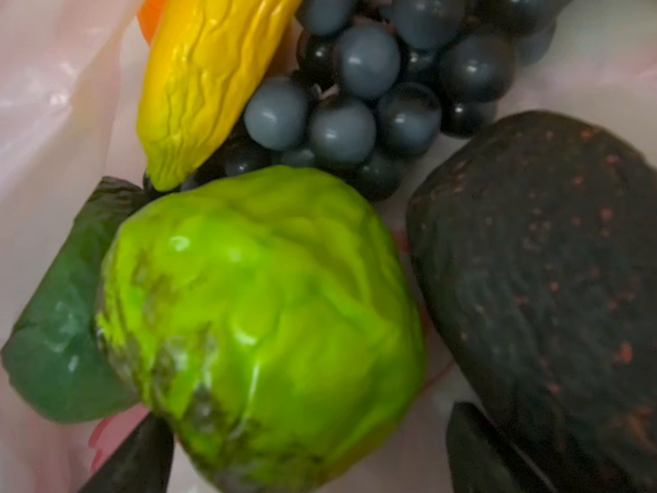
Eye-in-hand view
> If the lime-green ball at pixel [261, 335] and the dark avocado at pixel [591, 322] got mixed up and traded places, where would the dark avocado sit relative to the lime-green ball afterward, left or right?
left
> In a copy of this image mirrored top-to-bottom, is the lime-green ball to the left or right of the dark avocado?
left
